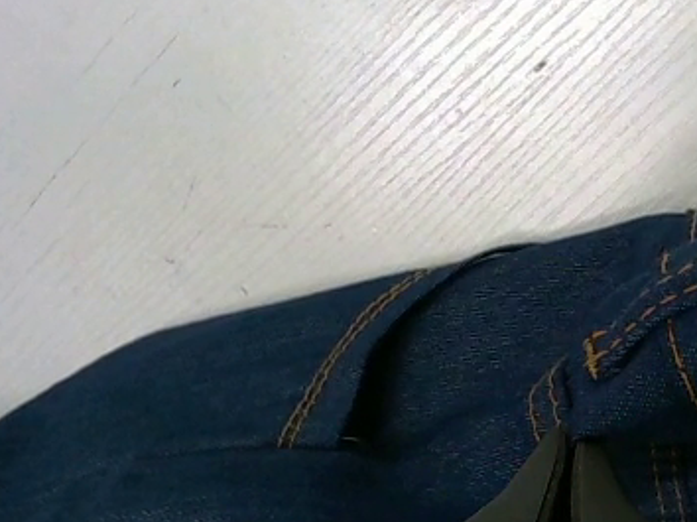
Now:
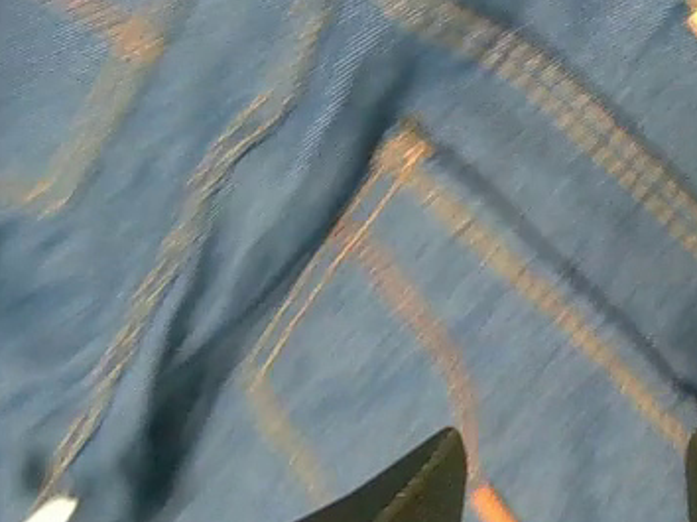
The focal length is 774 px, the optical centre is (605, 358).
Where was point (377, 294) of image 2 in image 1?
hidden
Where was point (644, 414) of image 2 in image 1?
out of view
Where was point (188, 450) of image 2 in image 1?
out of view
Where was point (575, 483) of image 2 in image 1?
out of view
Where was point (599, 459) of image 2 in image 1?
out of view
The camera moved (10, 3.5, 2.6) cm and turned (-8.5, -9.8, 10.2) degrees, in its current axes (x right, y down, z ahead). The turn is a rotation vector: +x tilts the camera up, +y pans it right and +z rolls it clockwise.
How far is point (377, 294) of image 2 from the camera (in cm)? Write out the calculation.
In image 1: hidden, so can't triangulate
Estimated depth ≈ 24.2 cm
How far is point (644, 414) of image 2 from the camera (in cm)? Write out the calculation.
In image 1: out of view, so can't triangulate
Estimated depth ≈ 23.8 cm
